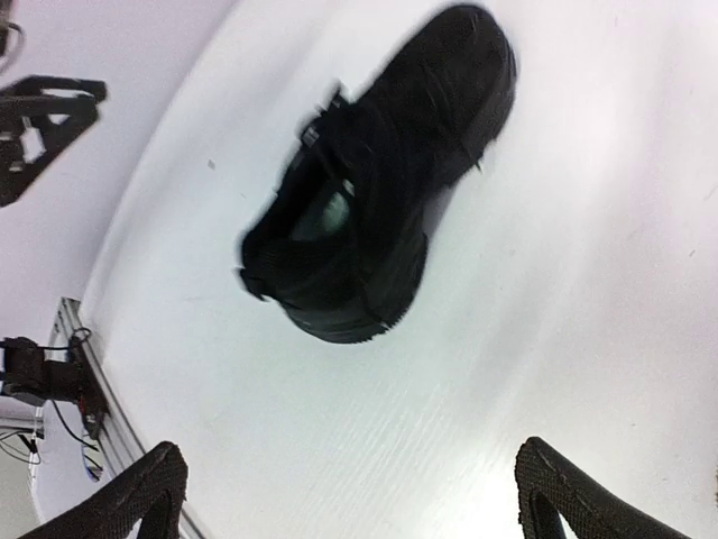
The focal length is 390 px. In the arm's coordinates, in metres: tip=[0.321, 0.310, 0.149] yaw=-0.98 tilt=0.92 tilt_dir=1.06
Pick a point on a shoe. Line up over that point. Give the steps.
Shoe: at (334, 249)
Going straight down, the gripper lands at: (482, 419)
Offset right in the picture ≈ -0.057 m
Offset up in the picture ≈ 0.097 m
Picture right, in the arm's axes = (cos(yaw), sin(yaw)) = (cos(-0.98), sin(-0.98)) = (0.557, -0.830)
Picture up, in the arm's axes = (-sin(yaw), cos(yaw)) = (0.830, 0.557)
Move = offset right × picture right + offset up × picture up = -0.057 × (0.557, -0.830) + 0.097 × (0.830, 0.557) = (0.049, 0.101) m
Goal = tip + move = (0.321, 0.310) + (0.049, 0.101) = (0.370, 0.411) m
Distance to move = √(0.049² + 0.101²) = 0.112 m
Lined up already (within 0.02 m)? 0.112 ≥ 0.02, so no
